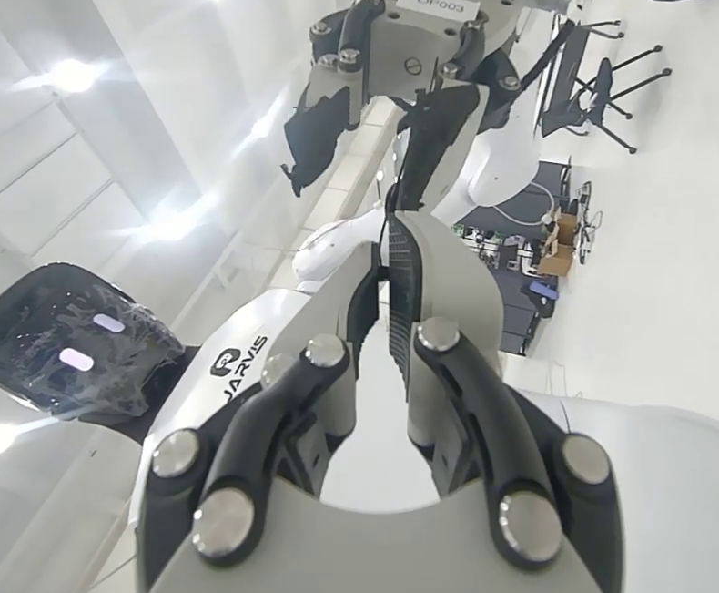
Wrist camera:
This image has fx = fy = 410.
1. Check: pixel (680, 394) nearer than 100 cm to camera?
nope
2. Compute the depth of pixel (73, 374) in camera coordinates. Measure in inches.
20.1 in
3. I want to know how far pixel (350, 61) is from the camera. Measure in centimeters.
15.2 cm
